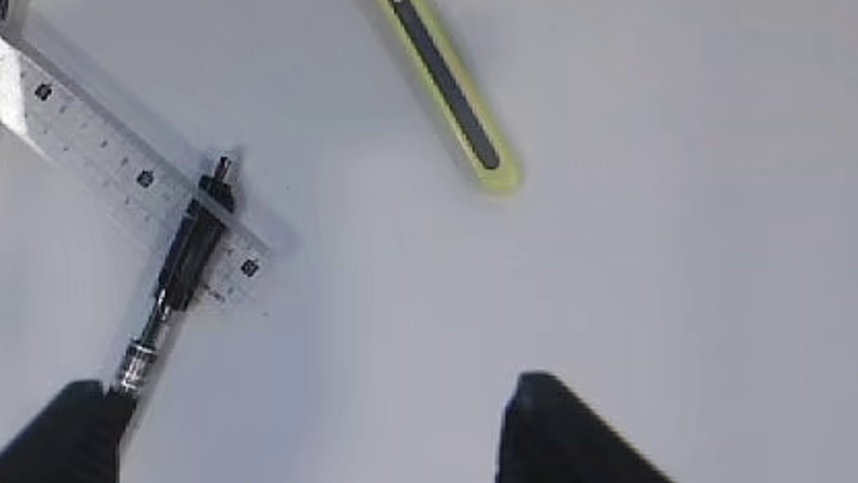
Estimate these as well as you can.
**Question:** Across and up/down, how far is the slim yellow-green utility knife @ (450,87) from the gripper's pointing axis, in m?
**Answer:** The gripper should go 0.06 metres to the right and 0.04 metres down.

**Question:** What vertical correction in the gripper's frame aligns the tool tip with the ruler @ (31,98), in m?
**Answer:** The gripper's vertical error to the ruler @ (31,98), expressed in its own frame, is 0.05 metres down.

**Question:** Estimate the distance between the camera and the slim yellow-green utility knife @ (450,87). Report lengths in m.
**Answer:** 0.36 metres or so.

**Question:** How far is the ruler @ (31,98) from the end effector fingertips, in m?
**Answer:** It measures 0.28 metres.

